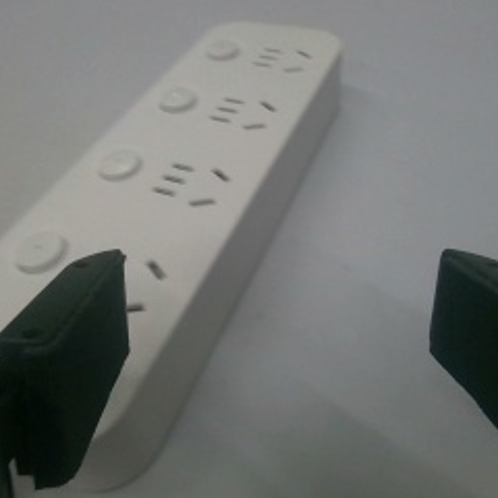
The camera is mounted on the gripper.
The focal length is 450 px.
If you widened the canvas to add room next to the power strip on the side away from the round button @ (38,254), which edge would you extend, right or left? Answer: Right
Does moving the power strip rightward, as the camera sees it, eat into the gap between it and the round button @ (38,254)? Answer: No
